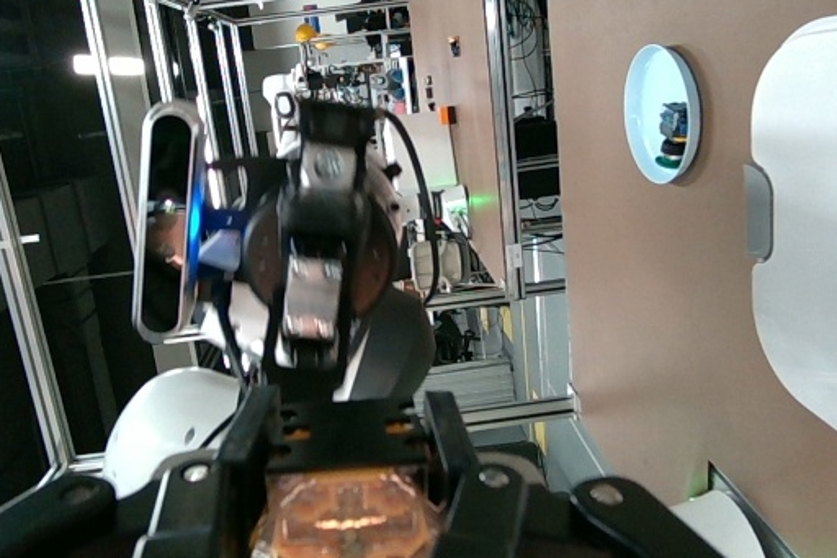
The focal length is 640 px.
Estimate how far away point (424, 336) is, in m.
0.409
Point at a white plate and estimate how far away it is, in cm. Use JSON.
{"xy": [659, 79], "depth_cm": 81.5}
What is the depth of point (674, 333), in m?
0.895
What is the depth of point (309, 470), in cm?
13.1
